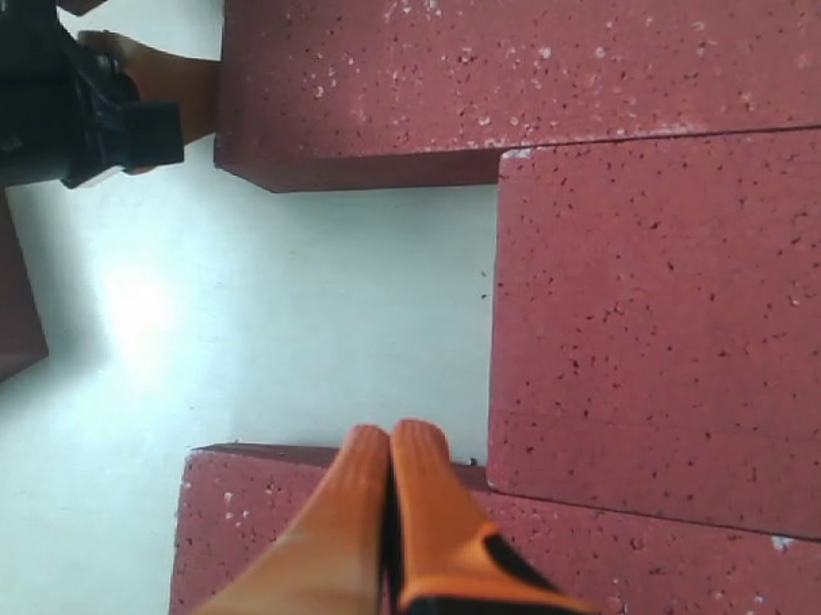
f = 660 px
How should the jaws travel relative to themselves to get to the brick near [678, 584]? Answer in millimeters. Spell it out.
right: eighty-five millimetres, down: seventy-eight millimetres, forward: fifty-four millimetres
